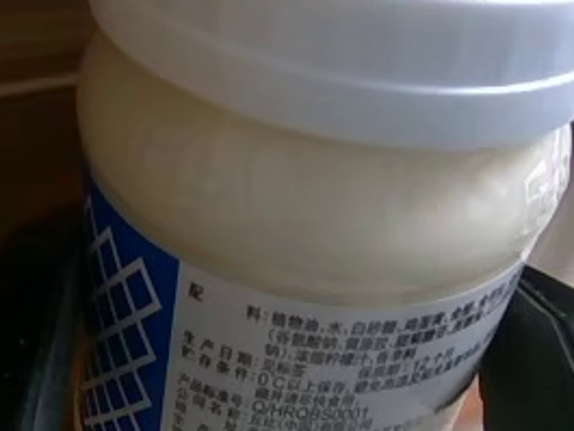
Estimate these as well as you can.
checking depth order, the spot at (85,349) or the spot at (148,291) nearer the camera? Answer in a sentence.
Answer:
The spot at (148,291) is closest.
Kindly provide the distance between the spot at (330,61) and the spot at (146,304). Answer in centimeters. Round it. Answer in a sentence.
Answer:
They're about 3 centimetres apart.
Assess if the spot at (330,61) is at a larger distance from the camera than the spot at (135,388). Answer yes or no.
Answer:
no
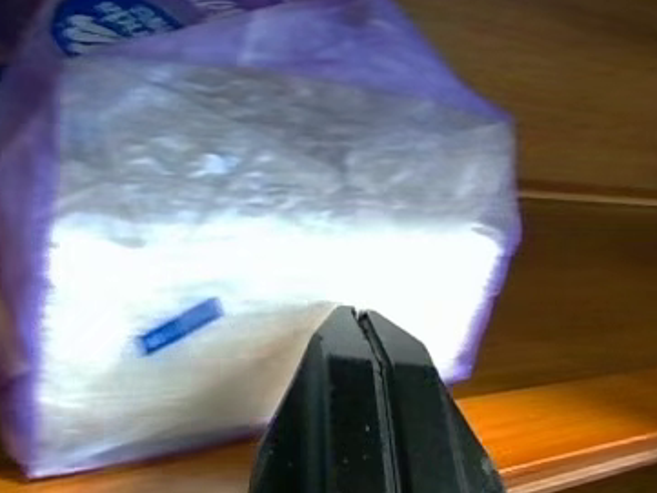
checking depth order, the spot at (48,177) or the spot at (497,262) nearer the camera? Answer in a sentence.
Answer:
The spot at (48,177) is closest.
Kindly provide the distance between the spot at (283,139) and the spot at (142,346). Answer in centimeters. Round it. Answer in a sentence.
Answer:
They're about 4 centimetres apart.
